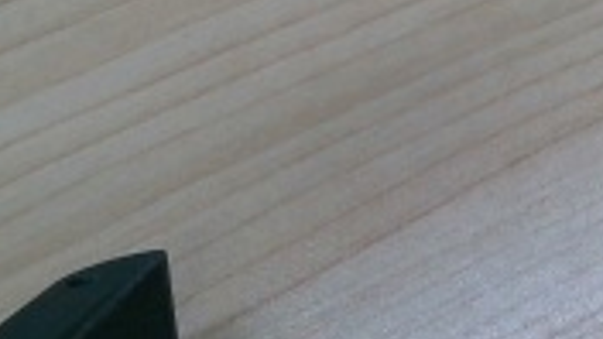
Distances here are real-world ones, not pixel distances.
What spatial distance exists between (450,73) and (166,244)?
2.81 inches

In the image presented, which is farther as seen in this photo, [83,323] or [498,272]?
[498,272]

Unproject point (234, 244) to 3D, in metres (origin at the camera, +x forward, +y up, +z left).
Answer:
(0.152, -0.015, 0.013)

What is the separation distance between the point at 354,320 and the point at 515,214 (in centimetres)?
3.9

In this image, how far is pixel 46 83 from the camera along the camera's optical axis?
0.598 ft

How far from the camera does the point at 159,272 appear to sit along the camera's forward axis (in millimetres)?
96

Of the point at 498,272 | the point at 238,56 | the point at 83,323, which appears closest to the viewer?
the point at 83,323

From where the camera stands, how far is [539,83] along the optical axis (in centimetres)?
16.1

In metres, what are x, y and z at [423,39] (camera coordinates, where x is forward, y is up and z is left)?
(0.173, 0.030, -0.029)

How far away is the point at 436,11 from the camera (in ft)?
0.58

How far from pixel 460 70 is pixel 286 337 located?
72 mm

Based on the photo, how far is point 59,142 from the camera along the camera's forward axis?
17.3cm

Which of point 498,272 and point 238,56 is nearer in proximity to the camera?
point 498,272

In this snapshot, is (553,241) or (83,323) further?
(553,241)

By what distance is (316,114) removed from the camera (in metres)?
0.17

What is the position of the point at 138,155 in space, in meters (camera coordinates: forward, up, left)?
(0.167, 0.003, 0.033)

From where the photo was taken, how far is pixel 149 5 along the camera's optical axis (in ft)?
0.63

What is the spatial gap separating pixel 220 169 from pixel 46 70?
5.1 centimetres

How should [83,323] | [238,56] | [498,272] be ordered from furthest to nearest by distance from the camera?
[238,56] > [498,272] > [83,323]

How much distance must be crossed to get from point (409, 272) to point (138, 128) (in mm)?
69

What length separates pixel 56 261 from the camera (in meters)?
0.16

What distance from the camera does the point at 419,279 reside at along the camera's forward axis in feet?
0.46

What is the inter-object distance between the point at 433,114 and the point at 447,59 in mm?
16
